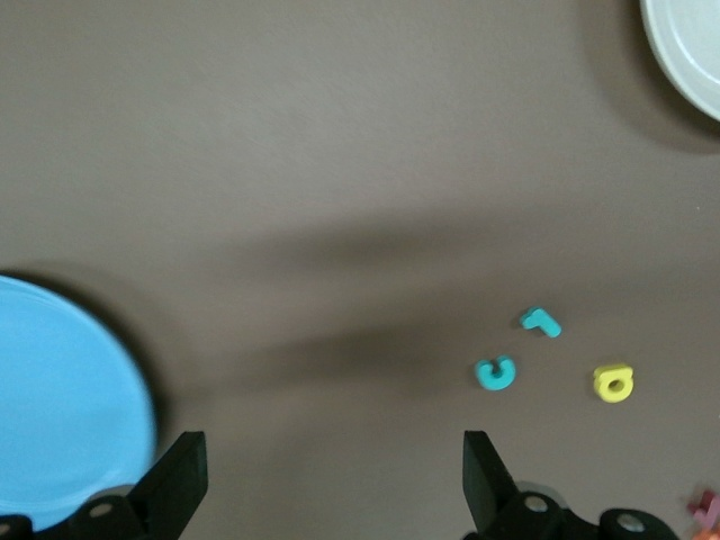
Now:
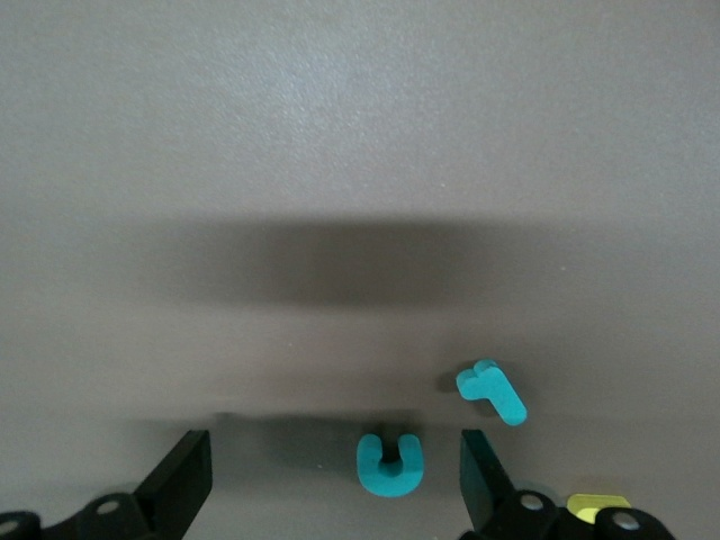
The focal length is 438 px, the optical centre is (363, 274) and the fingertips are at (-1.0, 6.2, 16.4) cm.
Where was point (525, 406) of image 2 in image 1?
[560, 325]
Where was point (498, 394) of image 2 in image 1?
[544, 322]
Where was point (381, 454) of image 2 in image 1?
[490, 366]
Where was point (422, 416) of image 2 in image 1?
[506, 343]
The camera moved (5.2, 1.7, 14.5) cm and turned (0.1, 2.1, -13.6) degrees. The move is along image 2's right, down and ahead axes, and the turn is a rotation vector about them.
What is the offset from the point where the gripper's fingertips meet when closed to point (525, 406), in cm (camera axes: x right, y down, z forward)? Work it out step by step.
Same point in image 1: (560, 325)
Lens distortion: small
Without the rotation = (560, 325) rotated by (-0.1, -2.1, 13.6) degrees = (524, 367)
Disparity in y = 367 - 406 = -39 px
Pixels from centre = 367 - 274 = 93 px
Depth = (focal length * move down - pixels from centre * move ahead) / disparity = (438 * 1.7 - 93 * 14.5) / (-39) = (744.6 - 1348.5) / (-39) = -603.9 / (-39) = 15.5 cm
Right of the camera = (x - centre x) * depth / focal length = (525 - 363) * 15.5 / 438 = 5.7 cm
Down from the camera = (y - centre y) * depth / focal length = (406 - 274) * 15.5 / 438 = 4.7 cm
Offset = (right, down, depth) - fingertips = (5.7, 4.7, 15.5) - (-1.0, 6.2, 16.4) = (6.7, -1.5, -0.9) cm
Between the fingers? no
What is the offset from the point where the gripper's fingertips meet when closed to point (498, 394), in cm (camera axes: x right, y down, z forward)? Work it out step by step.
Same point in image 1: (544, 322)
Lens distortion: small
Without the rotation = (544, 322) rotated by (-0.1, -2.1, 13.6) degrees = (510, 361)
Disparity in y = 361 - 394 = -33 px
Pixels from centre = 361 - 274 = 87 px
Depth = (focal length * move down - pixels from centre * move ahead) / disparity = (438 * 1.7 - 87 * 14.5) / (-33) = (744.6 - 1261.5) / (-33) = -516.9 / (-33) = 15.7 cm
Right of the camera = (x - centre x) * depth / focal length = (498 - 363) * 15.7 / 438 = 4.8 cm
Down from the camera = (y - centre y) * depth / focal length = (394 - 274) * 15.7 / 438 = 4.3 cm
Offset = (right, down, depth) - fingertips = (4.8, 4.3, 15.7) - (-1.0, 6.2, 16.4) = (5.8, -1.9, -0.7) cm
Between the fingers? no
